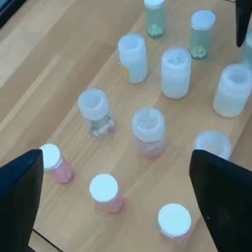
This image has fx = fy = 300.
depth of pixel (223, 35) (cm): 41.6
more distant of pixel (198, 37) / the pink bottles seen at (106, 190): pixel (198, 37)
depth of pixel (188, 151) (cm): 34.4
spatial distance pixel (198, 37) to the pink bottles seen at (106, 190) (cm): 22.0
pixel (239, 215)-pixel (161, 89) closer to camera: pixel (239, 215)
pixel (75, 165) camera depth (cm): 35.0
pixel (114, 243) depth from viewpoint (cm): 30.5
